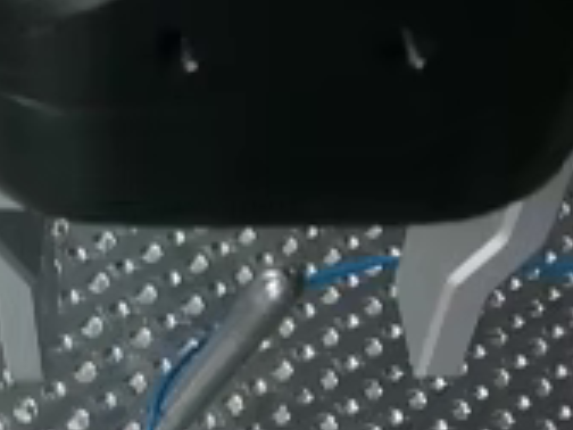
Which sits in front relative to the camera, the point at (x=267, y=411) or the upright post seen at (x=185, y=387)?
Pretty sure it's the upright post seen at (x=185, y=387).
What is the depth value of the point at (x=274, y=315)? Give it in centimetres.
That's 25.2 cm.
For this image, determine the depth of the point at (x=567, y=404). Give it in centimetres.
Depth: 46.7 cm.
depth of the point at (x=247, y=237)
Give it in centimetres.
44.9 cm, roughly.
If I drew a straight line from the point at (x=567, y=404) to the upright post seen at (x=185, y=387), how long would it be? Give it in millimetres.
Roughly 234 mm in a straight line.
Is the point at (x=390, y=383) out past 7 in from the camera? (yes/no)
yes
